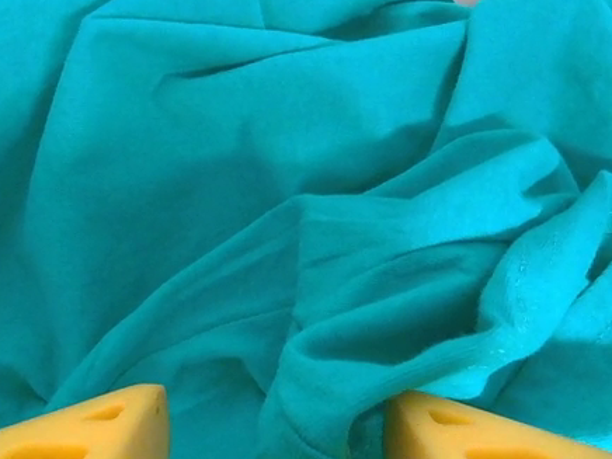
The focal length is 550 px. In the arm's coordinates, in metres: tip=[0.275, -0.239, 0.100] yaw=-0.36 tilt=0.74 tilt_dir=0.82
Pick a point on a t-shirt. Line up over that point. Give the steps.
T-shirt: pixel (324, 434)
Where the gripper would land: (277, 415)
Gap right in the image ≈ 0.004 m
Gap up in the image ≈ -0.002 m
Image right, in the arm's axes = (cos(yaw), sin(yaw)) = (cos(-0.36), sin(-0.36)) = (0.936, -0.352)
Image up, in the arm's axes = (-sin(yaw), cos(yaw)) = (0.352, 0.936)
Move = gap right * image right + gap up * image up = 0.004 * (0.936, -0.352) + (-0.002) * (0.352, 0.936) = (0.003, -0.003) m
Target = tip + move = (0.275, -0.239) + (0.003, -0.003) = (0.278, -0.242) m
Distance to move = sqrt(0.003^2 + (-0.003)^2) = 0.004 m
Lined up to begin with (within 0.02 m)? 0.004 < 0.02, so yes
